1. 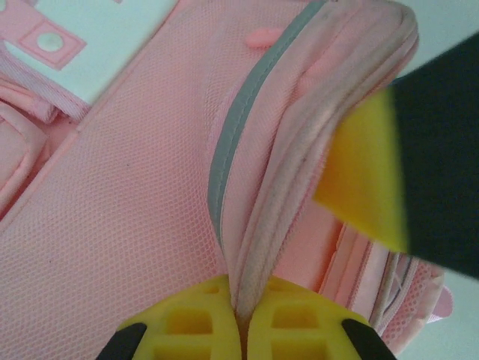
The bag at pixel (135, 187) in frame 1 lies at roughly 14.4 centimetres from the camera.
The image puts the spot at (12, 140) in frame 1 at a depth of 14.8 centimetres.
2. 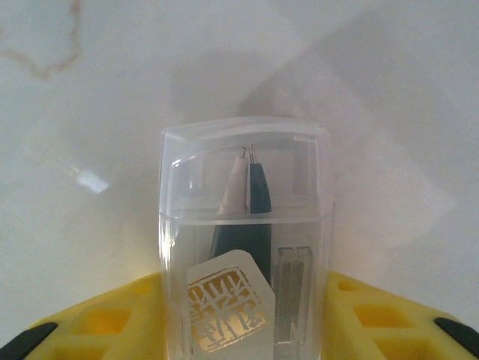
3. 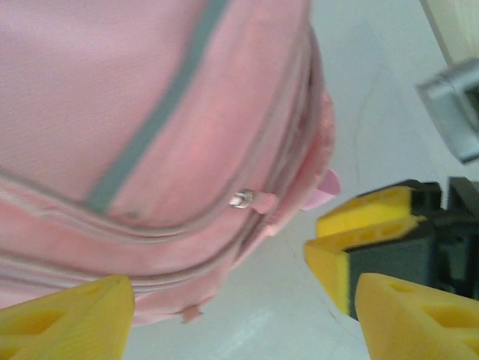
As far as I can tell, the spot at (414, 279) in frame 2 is 10.1 centimetres from the camera.
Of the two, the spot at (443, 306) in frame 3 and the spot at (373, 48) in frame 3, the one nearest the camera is the spot at (443, 306) in frame 3.
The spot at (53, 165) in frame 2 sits 8.3 centimetres from the camera.
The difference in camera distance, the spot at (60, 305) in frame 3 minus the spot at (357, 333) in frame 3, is -23.3 centimetres.
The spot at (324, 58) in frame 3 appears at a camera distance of 35.7 centimetres.
